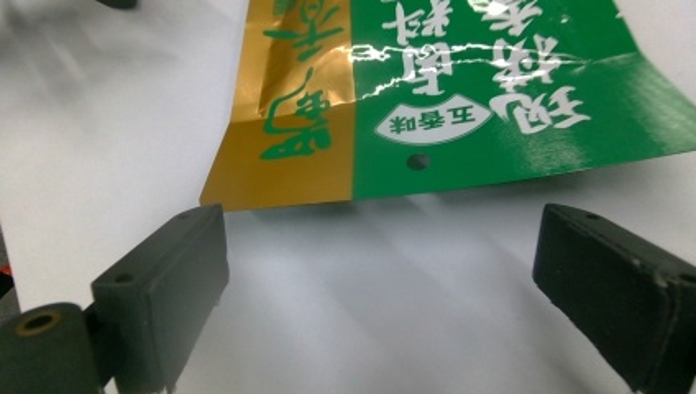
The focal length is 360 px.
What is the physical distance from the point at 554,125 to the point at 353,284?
8.5 cm

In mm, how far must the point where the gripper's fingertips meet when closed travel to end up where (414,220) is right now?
20

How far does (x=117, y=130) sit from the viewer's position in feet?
0.600

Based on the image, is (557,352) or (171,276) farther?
(557,352)

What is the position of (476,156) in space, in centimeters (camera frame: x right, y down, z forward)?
(4.3, -1.3, 11.9)

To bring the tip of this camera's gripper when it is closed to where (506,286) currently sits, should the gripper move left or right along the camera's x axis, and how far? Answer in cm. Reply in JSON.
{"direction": "right", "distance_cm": 4.0}

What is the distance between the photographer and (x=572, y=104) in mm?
120

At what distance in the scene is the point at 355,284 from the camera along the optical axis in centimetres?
12.1

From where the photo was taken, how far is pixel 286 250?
0.132 meters

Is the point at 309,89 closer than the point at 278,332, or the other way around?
the point at 278,332

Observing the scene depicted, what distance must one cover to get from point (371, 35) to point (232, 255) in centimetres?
10.9

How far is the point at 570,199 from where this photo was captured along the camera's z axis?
0.384 ft

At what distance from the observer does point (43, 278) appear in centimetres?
15.2

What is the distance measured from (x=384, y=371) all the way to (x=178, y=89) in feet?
0.549

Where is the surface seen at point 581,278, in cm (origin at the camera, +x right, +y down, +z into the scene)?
(5.0, 1.7, 7.5)

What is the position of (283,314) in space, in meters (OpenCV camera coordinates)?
(-0.022, 0.040, 0.122)

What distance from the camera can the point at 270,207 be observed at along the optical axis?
116 mm

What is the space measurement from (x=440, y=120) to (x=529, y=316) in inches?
2.78

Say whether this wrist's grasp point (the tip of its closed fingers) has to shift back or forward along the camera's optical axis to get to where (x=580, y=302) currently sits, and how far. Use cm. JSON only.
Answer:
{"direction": "back", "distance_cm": 3.6}

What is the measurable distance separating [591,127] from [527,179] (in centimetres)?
2.8

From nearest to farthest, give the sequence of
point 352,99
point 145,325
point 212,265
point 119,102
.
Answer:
point 145,325 < point 212,265 < point 352,99 < point 119,102

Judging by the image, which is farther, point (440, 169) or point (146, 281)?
point (440, 169)

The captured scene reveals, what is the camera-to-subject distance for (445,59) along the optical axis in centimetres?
14.2

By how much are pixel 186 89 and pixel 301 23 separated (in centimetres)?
6.8

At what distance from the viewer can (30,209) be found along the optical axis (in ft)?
0.566

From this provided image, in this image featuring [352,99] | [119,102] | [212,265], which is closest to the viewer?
[212,265]

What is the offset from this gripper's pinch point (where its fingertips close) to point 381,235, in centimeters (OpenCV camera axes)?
(0.3, 0.7, 1.4)
